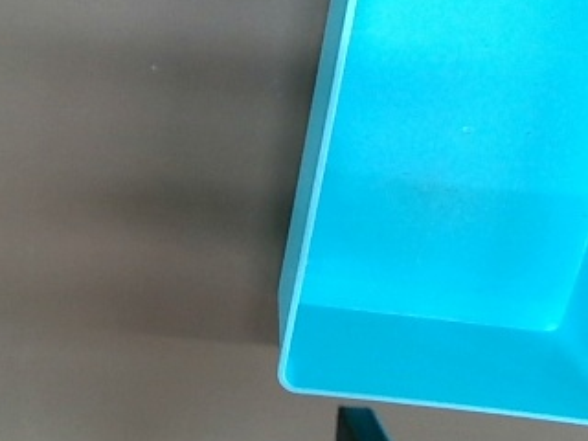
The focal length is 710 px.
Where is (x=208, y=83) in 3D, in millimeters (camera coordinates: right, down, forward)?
(-59, -95, 485)

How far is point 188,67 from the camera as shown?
0.48m

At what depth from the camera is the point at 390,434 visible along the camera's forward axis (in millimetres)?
618

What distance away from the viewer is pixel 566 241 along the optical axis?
562 mm

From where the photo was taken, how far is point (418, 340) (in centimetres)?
54.2

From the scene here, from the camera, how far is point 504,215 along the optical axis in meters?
0.55

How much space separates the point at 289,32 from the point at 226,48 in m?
0.04

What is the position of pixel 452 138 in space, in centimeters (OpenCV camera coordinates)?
(10.9, -5.8, 52.0)

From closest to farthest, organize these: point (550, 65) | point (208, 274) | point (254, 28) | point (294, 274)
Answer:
1. point (294, 274)
2. point (254, 28)
3. point (550, 65)
4. point (208, 274)

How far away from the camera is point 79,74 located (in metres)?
0.47

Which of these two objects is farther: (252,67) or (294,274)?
(252,67)

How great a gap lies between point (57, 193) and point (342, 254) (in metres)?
0.22

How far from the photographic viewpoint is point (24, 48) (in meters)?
0.46

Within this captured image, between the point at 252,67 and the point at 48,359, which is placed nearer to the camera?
the point at 252,67

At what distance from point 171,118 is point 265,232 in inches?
4.36

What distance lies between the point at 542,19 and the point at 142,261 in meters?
0.33

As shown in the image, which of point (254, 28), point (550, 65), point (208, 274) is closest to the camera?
point (254, 28)

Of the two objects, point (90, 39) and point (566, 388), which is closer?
point (90, 39)

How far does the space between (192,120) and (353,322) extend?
193 millimetres

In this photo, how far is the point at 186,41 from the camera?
0.47 meters

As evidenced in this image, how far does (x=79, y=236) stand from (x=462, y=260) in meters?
0.29

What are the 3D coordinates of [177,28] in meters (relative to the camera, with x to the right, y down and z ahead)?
(-0.079, -0.130, 0.467)

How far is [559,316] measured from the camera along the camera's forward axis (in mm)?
587
